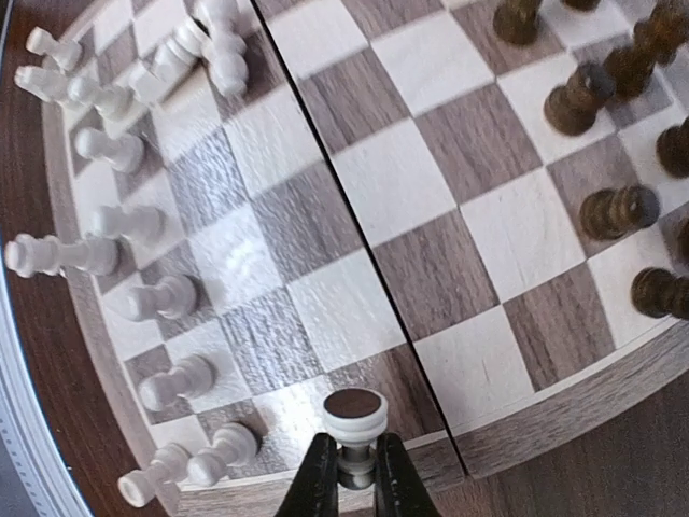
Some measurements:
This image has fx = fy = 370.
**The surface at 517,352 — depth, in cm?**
Maybe 9.7 centimeters.

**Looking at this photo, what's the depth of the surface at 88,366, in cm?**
That's 17.4 centimeters.

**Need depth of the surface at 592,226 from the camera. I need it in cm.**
Roughly 8.8 centimeters.

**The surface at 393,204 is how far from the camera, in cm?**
It's about 10.6 centimeters away.

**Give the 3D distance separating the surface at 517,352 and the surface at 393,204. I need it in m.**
I'd say 0.057 meters.

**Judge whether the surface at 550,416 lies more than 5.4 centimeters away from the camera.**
Yes.

